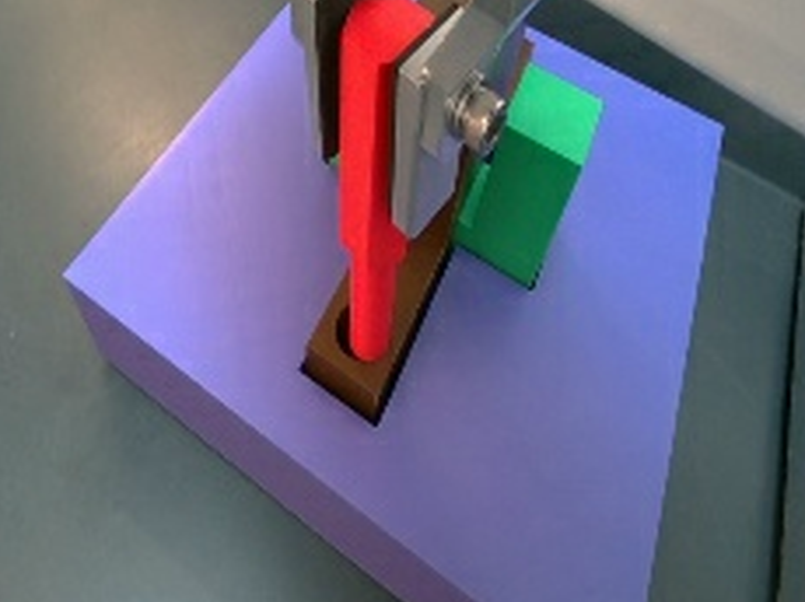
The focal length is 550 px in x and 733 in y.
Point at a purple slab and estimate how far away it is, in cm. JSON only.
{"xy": [509, 488], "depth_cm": 19.1}
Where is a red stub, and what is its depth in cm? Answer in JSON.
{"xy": [376, 33], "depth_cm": 12.7}
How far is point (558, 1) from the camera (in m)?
0.365
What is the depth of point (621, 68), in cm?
36.4
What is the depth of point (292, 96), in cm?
27.0
